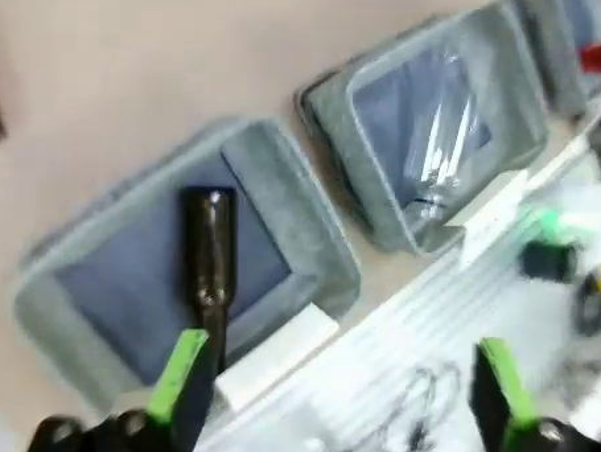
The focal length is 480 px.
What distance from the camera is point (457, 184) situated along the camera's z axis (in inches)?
22.18

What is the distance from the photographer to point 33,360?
40.5 centimetres

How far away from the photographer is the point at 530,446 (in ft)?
0.277

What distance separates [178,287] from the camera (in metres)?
0.473

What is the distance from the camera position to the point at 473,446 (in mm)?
672

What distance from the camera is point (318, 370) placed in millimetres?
558

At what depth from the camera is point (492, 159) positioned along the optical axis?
585 millimetres

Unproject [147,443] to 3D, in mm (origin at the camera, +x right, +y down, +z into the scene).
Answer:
(-32, 45, 89)

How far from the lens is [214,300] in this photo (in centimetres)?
44.3

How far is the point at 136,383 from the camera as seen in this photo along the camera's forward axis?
17.68 inches

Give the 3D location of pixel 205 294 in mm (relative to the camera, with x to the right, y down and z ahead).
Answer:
(-91, 64, 443)
